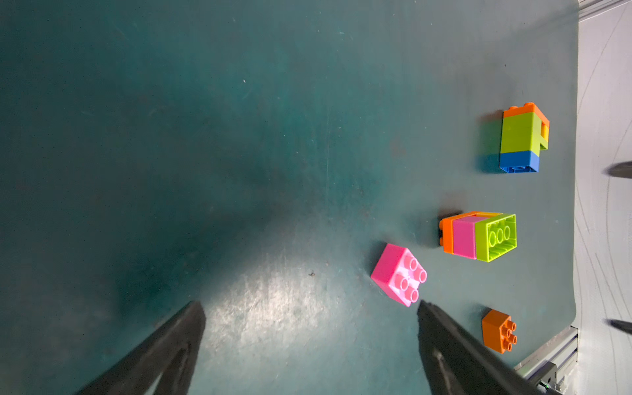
Measured from the camera, the farther of the lime-and-blue build located at (x=525, y=122) and the small magenta brick located at (x=398, y=275) is the lime-and-blue build.
Looking through the camera, the orange lego brick located at (x=499, y=327) is about 10.0 inches away.
A grasp on the lime-and-blue build located at (x=525, y=122) requires a jaw opening of about 2.4 inches.
The estimated width of the orange lego brick located at (x=499, y=327) is 1.5 inches.
